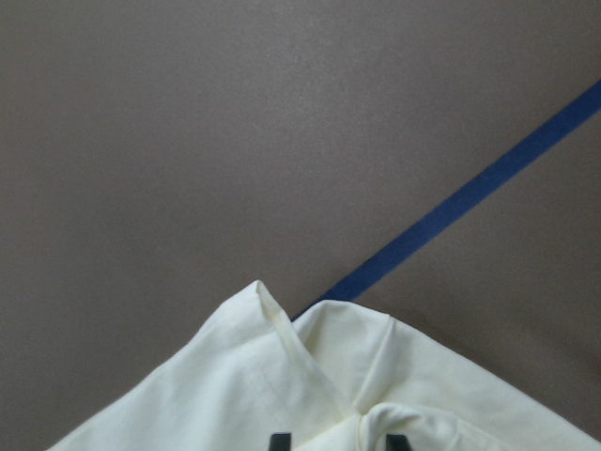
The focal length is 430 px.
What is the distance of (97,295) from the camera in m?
0.209

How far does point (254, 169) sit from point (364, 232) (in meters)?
0.061

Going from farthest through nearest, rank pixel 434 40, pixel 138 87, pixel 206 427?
pixel 138 87
pixel 434 40
pixel 206 427

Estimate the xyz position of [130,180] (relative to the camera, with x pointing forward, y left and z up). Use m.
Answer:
(0.218, 0.086, 0.022)

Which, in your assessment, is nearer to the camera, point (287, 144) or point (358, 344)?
point (358, 344)

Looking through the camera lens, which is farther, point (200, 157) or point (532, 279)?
point (200, 157)

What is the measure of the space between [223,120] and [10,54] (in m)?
0.141

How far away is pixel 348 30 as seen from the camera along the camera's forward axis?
0.698 feet

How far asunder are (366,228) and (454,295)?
0.149ft

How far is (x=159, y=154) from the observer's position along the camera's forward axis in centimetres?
21.8

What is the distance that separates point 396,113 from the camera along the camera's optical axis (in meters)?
0.200

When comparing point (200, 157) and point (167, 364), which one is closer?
point (167, 364)

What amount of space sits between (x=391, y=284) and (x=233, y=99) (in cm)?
11.8

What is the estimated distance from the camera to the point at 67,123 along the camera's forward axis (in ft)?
0.761

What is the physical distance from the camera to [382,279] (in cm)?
18.6

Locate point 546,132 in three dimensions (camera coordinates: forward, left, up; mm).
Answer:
(186, -105, 39)

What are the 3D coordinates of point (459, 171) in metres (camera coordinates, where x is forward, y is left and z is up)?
(0.189, -0.069, 0.023)

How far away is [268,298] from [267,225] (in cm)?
3.7

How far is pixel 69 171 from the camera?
0.740 feet

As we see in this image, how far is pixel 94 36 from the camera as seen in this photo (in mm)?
240

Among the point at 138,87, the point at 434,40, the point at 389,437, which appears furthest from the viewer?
the point at 138,87

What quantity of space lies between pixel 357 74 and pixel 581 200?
0.367ft

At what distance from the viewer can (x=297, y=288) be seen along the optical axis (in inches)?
7.56
